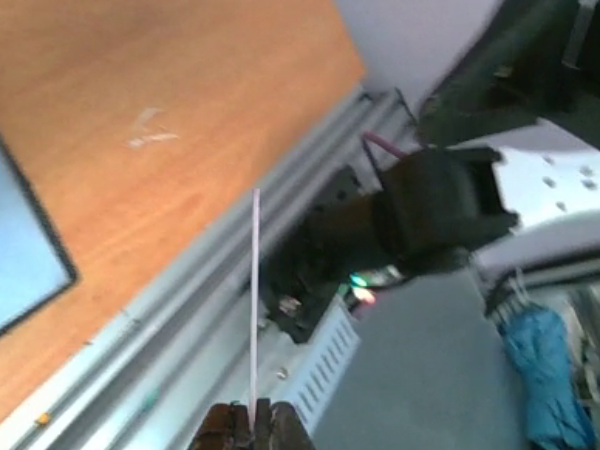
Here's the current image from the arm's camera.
From the viewpoint of this photo, point column 296, row 68 is 56.8 centimetres away.
Between point column 299, row 441 and point column 498, row 441, the one more in the foreground is point column 299, row 441.
Of point column 112, row 412 and point column 344, row 387, the more distant from the viewpoint is point column 344, row 387.
Of point column 70, row 421 and point column 177, row 271, the one farther from the camera is point column 177, row 271.
